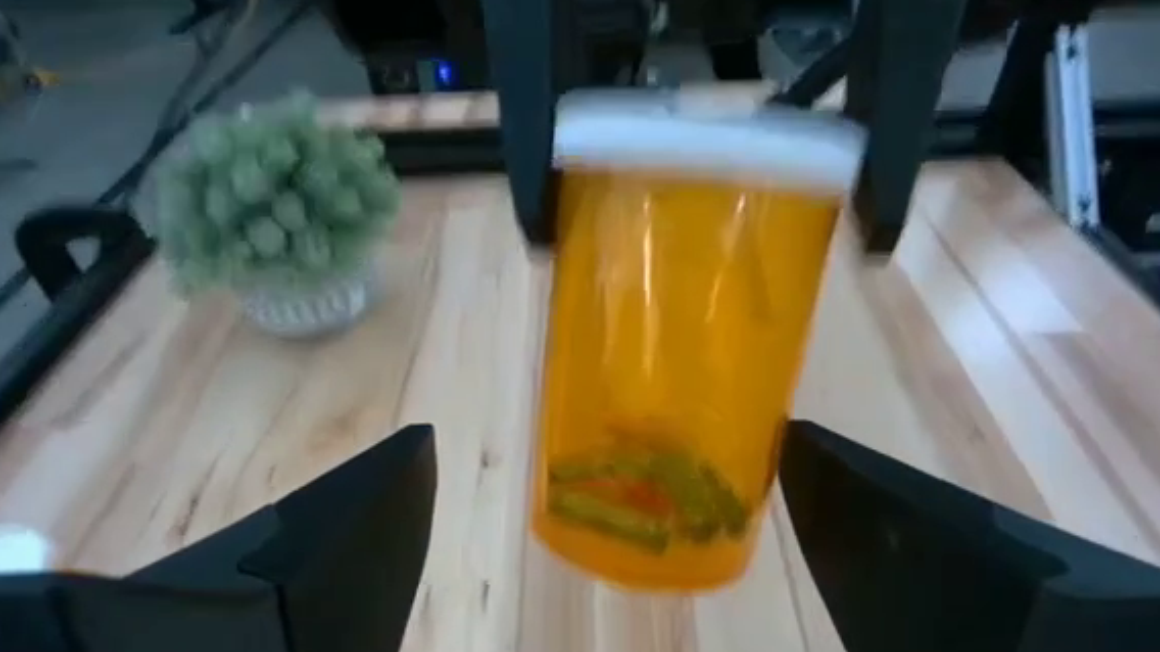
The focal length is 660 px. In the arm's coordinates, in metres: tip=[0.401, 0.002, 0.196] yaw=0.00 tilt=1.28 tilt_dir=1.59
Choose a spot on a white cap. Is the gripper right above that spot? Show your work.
White cap: at (791, 148)
Going straight down, the gripper lands at: (614, 453)
Gap right in the picture ~ 0.022 m
Gap up in the picture ~ 0.005 m
Picture right, in the arm's axes = (cos(yaw), sin(yaw)) = (cos(0.00), sin(0.00)) = (1.000, 0.000)
Picture up, in the arm's axes = (-sin(yaw), cos(yaw)) = (0.000, 1.000)
Move = gap right * picture right + gap up * picture up = 0.022 * (1.000, 0.000) + 0.005 * (0.000, 1.000) = (0.022, 0.005) m
Goal = tip + move = (0.401, 0.002) + (0.022, 0.005) = (0.423, 0.007) m
Distance to move = sqrt(0.022**2 + 0.005**2) = 0.023 m
Lined up (within 0.02 m)? 0.023 >= 0.02, so no
